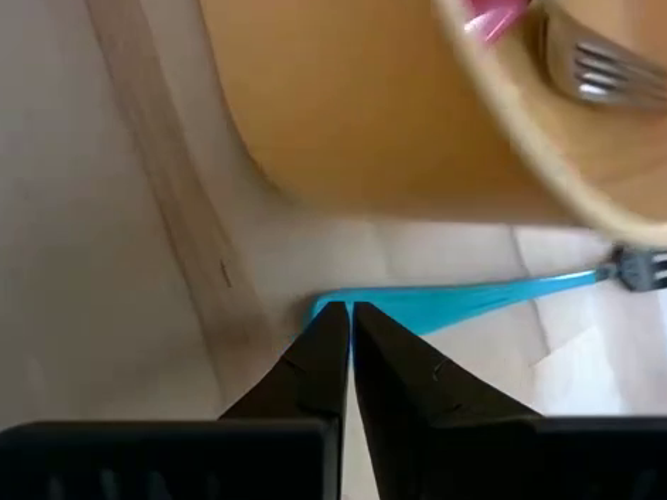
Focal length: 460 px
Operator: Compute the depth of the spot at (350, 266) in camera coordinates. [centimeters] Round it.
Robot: 12cm
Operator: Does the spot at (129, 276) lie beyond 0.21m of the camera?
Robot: no
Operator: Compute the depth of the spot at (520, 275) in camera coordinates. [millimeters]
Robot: 157mm
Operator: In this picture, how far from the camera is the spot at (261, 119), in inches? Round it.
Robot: 4in
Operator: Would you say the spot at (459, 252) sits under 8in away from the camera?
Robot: yes
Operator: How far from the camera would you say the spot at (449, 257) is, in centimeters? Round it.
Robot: 14cm
